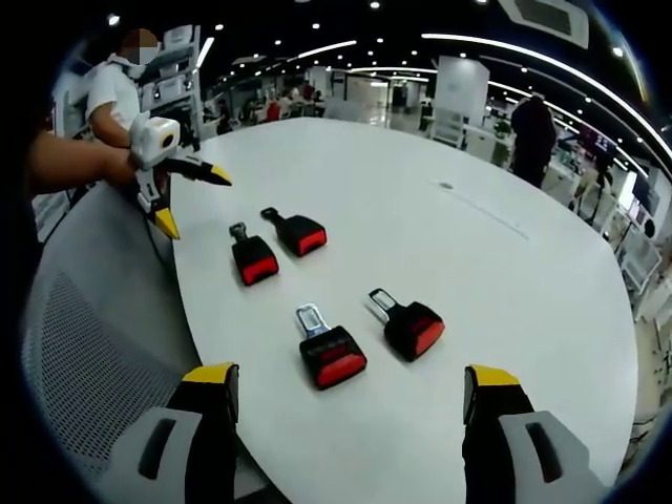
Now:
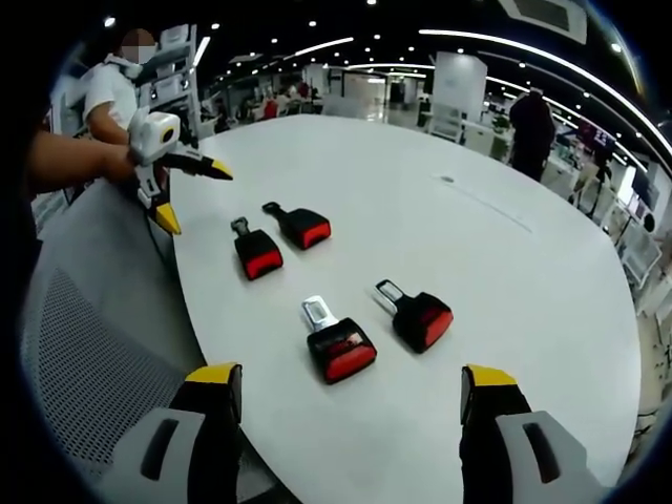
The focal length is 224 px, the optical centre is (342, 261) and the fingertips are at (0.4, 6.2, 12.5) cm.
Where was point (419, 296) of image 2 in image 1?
[411, 305]
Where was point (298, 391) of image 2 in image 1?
[291, 396]
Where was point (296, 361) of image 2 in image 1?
[289, 367]
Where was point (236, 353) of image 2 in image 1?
[232, 357]
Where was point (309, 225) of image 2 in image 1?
[305, 232]
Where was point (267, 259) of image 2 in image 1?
[263, 266]
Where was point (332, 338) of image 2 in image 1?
[324, 345]
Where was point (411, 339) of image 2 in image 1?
[402, 348]
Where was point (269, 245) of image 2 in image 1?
[265, 251]
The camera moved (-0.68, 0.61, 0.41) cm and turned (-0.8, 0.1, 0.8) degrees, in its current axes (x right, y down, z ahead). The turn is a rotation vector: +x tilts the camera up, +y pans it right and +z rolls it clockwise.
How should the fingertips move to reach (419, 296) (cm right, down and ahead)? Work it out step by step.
Match in image 1: (411, 305)
Lens distortion: small
With the camera's turn undone = (411, 305) rotated by (0.8, -0.1, -0.8) degrees = (411, 301)
Shift in x = 411 − 419 = -8 px, too small to triangulate
Depth ≈ 21.9 cm
Right of the camera ≈ 7.9 cm
Down from the camera ≈ 3.7 cm
From the fingertips = (right, down, depth) − fingertips = (7.9, 3.7, 21.9) − (0.4, 6.2, 12.5) = (7.5, -2.5, 9.4) cm
Between the fingers? no
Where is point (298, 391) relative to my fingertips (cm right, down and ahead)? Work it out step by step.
Match in image 1: (291, 396)
Lens distortion: too large to triangulate
Depth ≈ 17.1 cm
Right of the camera ≈ -3.9 cm
Down from the camera ≈ 11.5 cm
From the fingertips = (right, down, depth) − fingertips = (-3.9, 11.5, 17.1) − (0.4, 6.2, 12.5) = (-4.3, 5.3, 4.6) cm
Between the fingers? no
